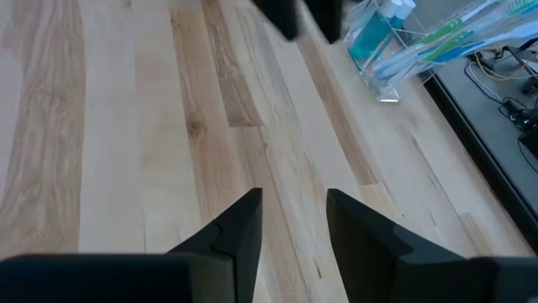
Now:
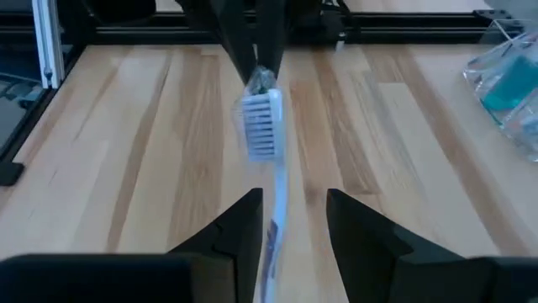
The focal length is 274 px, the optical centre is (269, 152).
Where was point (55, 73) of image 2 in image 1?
out of view
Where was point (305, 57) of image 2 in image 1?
out of view
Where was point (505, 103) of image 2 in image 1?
[364, 53]
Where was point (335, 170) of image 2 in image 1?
[219, 103]
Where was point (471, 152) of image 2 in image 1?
[337, 92]
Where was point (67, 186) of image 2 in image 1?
out of view
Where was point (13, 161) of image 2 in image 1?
out of view
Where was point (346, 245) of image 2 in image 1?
on the gripper
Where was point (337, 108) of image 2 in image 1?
[222, 42]
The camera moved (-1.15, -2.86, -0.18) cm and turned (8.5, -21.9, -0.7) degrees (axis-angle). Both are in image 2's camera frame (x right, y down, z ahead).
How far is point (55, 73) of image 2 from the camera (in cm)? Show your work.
Same point in image 1: out of view, so can't triangulate
Estimated depth ≈ 37.5 cm
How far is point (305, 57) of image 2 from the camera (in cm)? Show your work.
Same point in image 1: out of view, so can't triangulate
Estimated depth ≈ 43.7 cm
